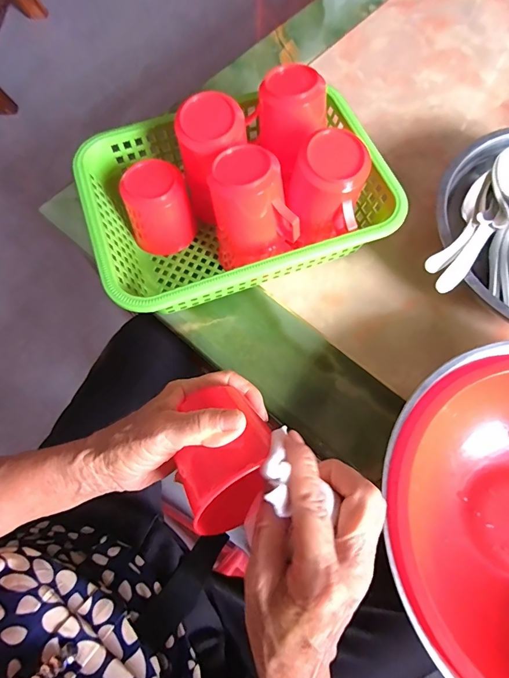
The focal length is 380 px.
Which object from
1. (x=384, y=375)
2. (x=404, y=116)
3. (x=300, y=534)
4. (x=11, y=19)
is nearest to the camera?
(x=300, y=534)

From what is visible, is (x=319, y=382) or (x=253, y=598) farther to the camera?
(x=319, y=382)

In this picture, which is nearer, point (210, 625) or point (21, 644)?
point (21, 644)

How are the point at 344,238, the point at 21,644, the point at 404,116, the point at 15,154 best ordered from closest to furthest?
the point at 21,644
the point at 344,238
the point at 404,116
the point at 15,154

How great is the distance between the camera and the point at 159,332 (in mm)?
485

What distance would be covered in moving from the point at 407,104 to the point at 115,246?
45.2 cm

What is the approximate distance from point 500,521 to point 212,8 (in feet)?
5.808

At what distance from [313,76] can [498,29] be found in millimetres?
452

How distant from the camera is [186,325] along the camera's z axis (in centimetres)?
41.0

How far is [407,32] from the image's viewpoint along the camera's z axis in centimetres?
58.2

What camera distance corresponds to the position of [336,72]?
1.791 ft

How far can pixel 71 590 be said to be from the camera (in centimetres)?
29.1

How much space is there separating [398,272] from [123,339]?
0.341 metres

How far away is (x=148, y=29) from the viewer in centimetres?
137.6

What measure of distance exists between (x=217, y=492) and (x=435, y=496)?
227mm

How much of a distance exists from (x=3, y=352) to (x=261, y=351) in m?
0.782

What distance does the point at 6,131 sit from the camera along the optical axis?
46.25 inches

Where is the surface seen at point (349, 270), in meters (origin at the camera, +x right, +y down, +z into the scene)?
(0.109, -0.079, 0.431)

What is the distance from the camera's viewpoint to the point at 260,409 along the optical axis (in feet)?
0.933

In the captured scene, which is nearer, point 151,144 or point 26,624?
point 26,624

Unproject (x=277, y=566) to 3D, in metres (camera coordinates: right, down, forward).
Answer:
(0.013, 0.126, 0.208)

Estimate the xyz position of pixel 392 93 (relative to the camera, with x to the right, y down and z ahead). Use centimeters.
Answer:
(19.5, -34.7, 53.3)

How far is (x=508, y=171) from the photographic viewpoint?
41.2 cm
